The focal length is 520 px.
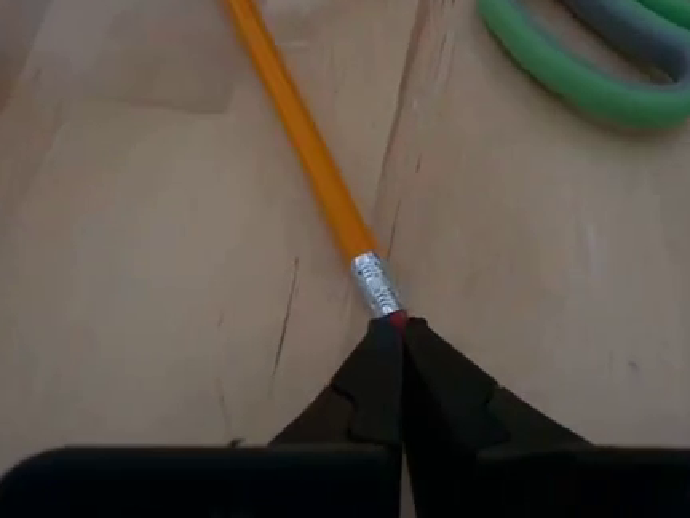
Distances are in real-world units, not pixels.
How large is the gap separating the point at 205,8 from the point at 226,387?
0.10 metres

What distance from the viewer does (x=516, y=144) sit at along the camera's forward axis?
0.12m

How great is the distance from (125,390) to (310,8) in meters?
0.11

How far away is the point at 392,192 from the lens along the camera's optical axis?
0.389ft

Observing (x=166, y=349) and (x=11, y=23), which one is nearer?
(x=166, y=349)

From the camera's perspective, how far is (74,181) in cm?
12.1

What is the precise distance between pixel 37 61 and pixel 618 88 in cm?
14.2

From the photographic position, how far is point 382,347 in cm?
9.0

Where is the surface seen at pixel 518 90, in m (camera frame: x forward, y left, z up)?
(0.128, -0.043, 0.042)

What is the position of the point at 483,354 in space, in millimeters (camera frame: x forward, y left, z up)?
(104, -28, -19)

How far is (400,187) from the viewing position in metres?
0.12

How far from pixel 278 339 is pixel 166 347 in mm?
23

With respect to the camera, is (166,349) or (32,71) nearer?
(166,349)

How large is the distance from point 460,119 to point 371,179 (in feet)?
0.09

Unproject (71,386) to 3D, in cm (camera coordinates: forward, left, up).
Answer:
(10.4, 5.5, -2.5)

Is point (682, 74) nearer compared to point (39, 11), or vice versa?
point (682, 74)

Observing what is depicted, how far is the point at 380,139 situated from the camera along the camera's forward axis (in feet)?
0.41

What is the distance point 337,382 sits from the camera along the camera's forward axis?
75 mm

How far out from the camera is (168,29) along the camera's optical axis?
136mm

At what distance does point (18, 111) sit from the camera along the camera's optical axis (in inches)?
5.04

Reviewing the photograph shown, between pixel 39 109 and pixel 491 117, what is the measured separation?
111mm
